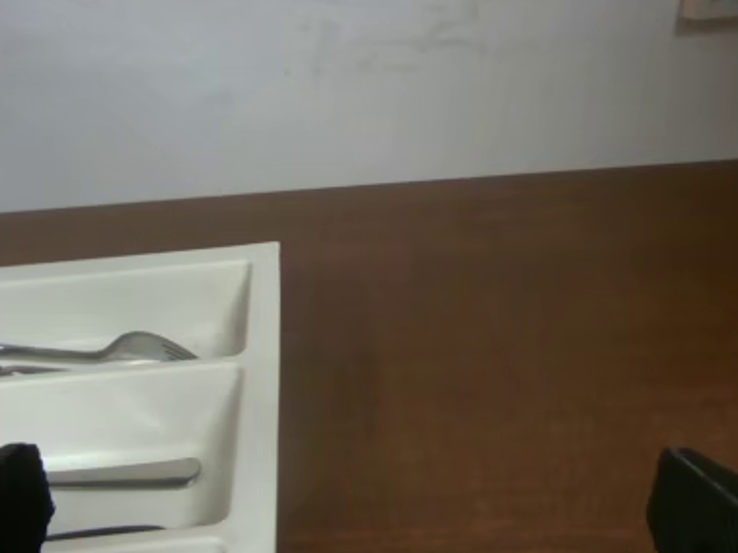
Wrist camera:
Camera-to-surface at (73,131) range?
57.6 cm.
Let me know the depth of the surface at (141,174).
60.3 cm.
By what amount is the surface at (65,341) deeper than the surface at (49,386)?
10.1 cm.
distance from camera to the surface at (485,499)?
30.4 cm.
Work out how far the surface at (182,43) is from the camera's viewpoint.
54.2 cm.
